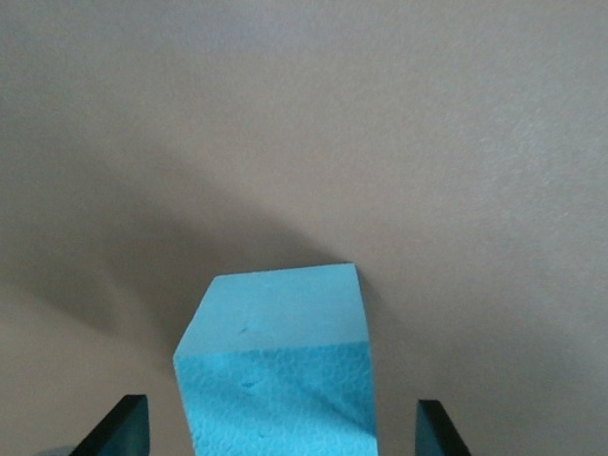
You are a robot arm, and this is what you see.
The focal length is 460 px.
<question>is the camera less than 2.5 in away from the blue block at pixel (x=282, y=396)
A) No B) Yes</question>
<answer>A</answer>
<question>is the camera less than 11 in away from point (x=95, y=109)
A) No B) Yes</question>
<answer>B</answer>
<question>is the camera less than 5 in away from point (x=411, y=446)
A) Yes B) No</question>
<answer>B</answer>
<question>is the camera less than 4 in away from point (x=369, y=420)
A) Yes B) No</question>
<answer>B</answer>
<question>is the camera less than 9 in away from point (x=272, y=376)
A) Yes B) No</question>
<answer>A</answer>
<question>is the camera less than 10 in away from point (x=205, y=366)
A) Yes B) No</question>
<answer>A</answer>
